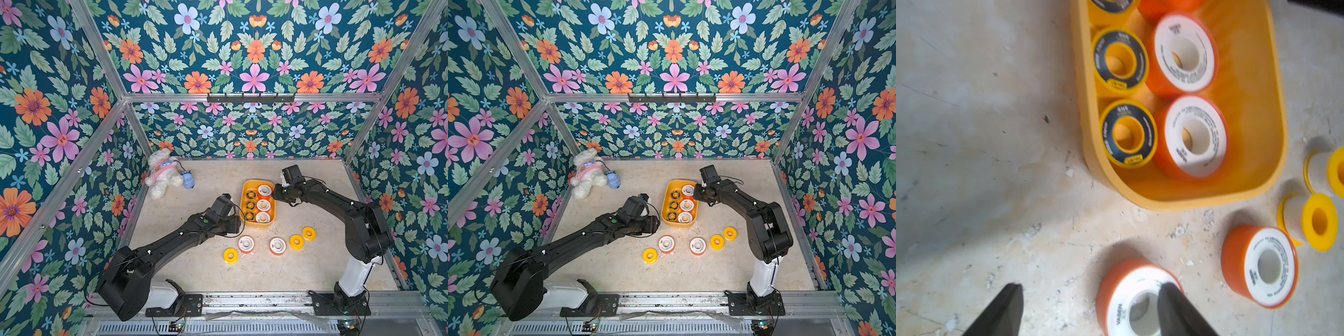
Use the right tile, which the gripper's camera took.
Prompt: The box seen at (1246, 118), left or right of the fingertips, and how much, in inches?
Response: 5.3 in right, roughly.

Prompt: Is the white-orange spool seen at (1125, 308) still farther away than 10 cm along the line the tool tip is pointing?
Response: No

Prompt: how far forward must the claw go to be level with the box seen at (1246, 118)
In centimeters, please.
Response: Around 13.3 cm to go.

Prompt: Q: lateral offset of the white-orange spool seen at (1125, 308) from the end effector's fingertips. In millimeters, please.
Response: Roughly 23 mm right.

